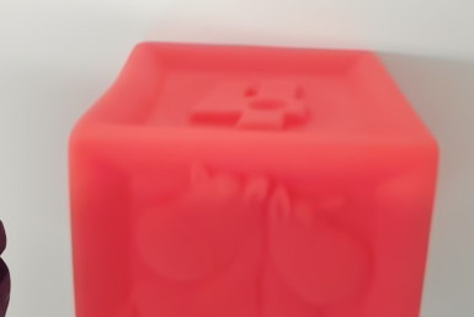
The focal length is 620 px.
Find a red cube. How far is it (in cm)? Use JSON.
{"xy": [251, 184], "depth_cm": 9.0}
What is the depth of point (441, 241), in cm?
15.1
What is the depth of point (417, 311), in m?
0.100
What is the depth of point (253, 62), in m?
0.128
